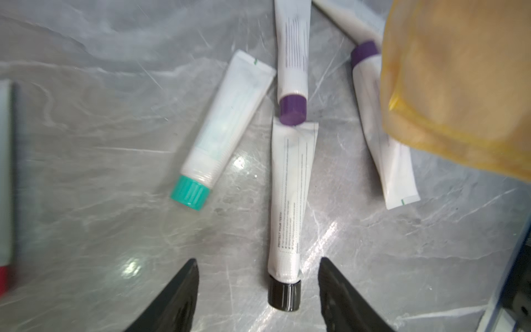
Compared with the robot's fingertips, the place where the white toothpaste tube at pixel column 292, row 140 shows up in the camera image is higher.
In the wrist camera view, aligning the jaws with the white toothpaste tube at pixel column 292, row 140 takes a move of 3.2 cm right and 2.2 cm up.
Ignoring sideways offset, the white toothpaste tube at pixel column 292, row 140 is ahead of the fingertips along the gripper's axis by 11.9 cm.
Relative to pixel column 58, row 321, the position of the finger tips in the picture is higher.
